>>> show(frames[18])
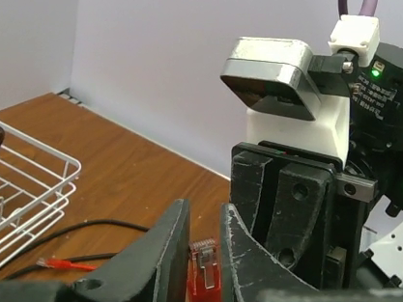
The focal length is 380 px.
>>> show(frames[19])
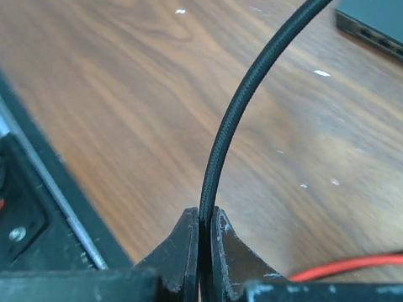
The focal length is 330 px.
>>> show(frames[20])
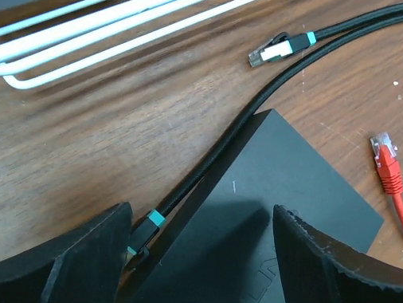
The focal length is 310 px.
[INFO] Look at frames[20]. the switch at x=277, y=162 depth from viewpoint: 6.2 in
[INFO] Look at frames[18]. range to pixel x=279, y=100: 7.1 in
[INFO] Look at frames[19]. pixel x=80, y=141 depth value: 13.7 in
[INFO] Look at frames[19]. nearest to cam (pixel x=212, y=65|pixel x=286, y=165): pixel x=286, y=165
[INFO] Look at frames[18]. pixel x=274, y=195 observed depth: 7.7 in
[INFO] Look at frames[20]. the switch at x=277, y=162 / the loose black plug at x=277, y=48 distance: 2.8 in
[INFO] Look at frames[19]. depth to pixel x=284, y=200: 9.8 in
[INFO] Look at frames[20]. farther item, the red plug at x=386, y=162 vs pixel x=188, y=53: the red plug at x=386, y=162
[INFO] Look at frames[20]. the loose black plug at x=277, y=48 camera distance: 7.2 in
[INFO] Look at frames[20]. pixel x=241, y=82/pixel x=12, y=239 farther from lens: pixel x=241, y=82
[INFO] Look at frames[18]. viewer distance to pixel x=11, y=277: 20.2 in
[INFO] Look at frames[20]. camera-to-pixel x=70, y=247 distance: 3.6 in
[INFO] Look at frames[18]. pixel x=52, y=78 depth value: 36.8 in
